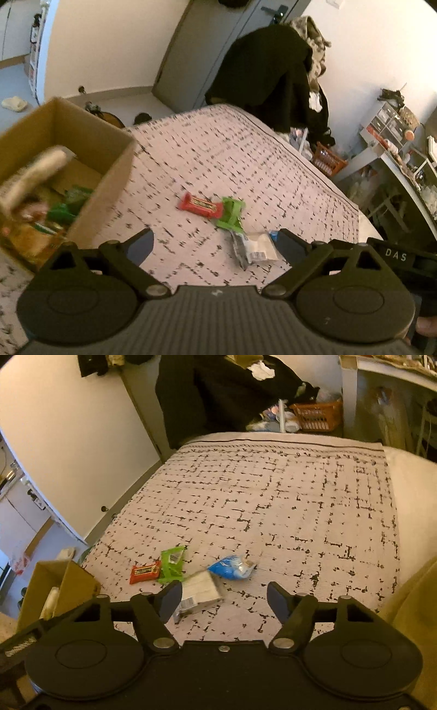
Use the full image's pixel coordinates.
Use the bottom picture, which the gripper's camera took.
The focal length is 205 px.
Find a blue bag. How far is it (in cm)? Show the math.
Pixel: (232, 570)
Edges: (216, 562), (250, 574)
Apparent size = √((250 − 216)² + (574 − 562)²) = 36 px
Actual size ≈ 4.8 cm
Distance from the camera = focal length × actual size ÷ apparent size = 205 × 4.8 ÷ 36 = 27.3 cm
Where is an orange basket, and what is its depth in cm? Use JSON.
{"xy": [318, 416], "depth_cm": 43.1}
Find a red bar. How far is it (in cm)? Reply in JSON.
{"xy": [145, 572], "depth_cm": 30.9}
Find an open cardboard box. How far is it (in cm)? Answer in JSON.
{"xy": [68, 587], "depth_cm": 25.8}
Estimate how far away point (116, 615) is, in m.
0.074
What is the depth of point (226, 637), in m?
0.216
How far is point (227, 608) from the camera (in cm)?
24.2
